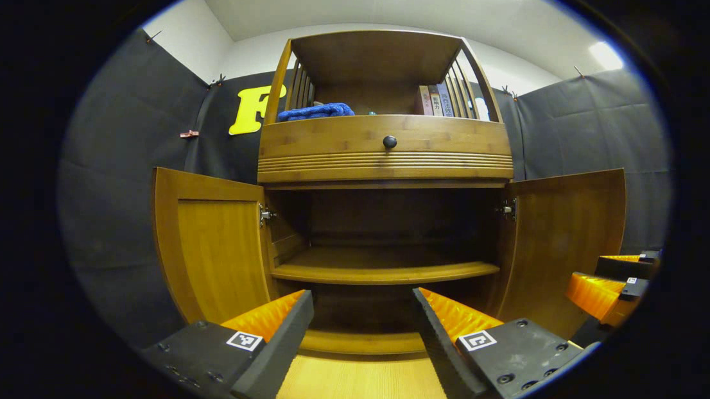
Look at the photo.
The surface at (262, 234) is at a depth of 40.2 cm.
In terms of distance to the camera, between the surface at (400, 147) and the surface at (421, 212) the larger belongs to the surface at (421, 212).
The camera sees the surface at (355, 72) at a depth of 70.9 cm.
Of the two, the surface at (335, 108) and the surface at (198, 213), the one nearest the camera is the surface at (198, 213).
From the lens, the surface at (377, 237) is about 78.0 cm away.
